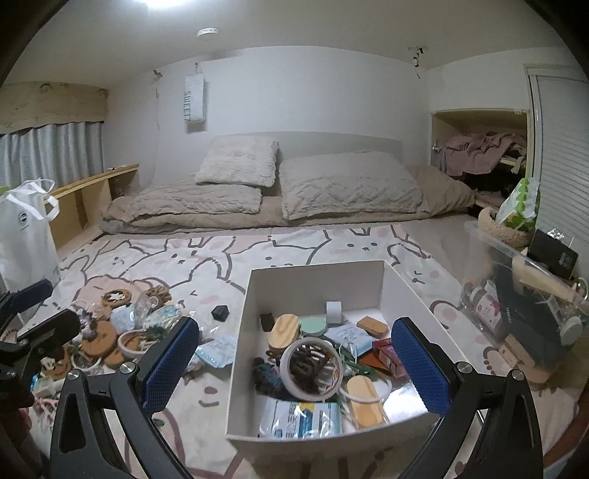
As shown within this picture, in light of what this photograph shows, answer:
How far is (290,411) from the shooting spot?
0.227 metres

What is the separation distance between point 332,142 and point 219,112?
681mm

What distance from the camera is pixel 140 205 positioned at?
0.833 meters

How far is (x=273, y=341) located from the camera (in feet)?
1.182

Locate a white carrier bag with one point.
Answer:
(22, 236)

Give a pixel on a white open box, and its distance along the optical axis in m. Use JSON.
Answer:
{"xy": [317, 284], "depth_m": 0.426}

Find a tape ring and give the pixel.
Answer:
(311, 365)

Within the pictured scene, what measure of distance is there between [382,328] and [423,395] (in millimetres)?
344

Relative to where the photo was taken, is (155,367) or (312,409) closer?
(155,367)

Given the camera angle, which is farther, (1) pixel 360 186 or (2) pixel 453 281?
(1) pixel 360 186

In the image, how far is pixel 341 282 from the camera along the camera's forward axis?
1.406 ft

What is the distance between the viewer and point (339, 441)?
0.141 m

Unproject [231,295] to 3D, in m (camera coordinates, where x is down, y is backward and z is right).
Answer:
(0.098, -0.510, -0.153)

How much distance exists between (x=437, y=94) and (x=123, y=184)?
213.5 cm

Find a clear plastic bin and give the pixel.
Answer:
[523,295]

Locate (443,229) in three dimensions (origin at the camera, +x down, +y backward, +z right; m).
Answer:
(-0.103, -0.818, 0.622)

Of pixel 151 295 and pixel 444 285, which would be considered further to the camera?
pixel 444 285

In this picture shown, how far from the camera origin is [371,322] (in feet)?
1.322

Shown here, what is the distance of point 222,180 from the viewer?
3.219 feet

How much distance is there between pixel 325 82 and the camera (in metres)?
1.029

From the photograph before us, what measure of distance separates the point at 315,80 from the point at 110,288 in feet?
4.523
